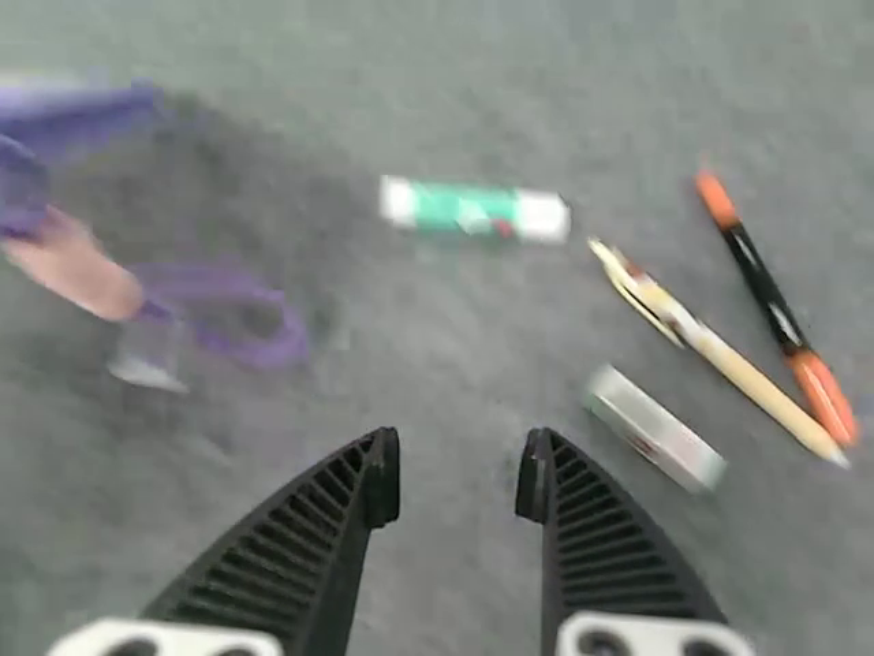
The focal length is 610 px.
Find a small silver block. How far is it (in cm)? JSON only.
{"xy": [656, 431], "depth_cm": 25.4}
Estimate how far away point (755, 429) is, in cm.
27.3
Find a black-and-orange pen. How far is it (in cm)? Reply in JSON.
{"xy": [772, 308], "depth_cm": 28.0}
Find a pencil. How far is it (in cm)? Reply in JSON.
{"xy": [710, 349], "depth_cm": 27.3}
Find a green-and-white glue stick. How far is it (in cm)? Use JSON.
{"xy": [474, 211], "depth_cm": 27.7}
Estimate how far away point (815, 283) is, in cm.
29.4
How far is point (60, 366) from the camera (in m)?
0.254
